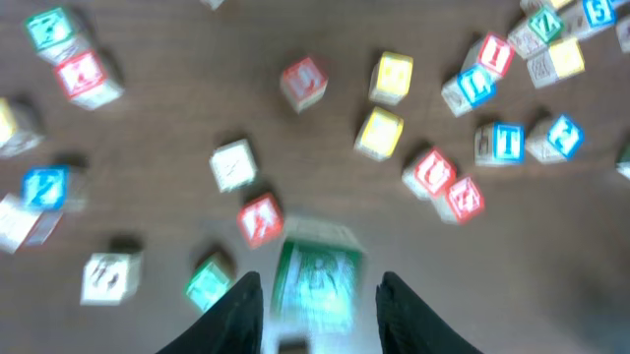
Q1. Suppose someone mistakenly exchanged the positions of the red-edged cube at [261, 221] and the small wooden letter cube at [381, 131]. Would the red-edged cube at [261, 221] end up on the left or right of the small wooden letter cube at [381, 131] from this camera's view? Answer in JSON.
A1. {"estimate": "right"}

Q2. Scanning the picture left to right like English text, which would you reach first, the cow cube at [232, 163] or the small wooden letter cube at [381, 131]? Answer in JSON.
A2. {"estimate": "the cow cube"}

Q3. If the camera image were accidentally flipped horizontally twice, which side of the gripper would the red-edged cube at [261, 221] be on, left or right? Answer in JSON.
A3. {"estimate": "left"}

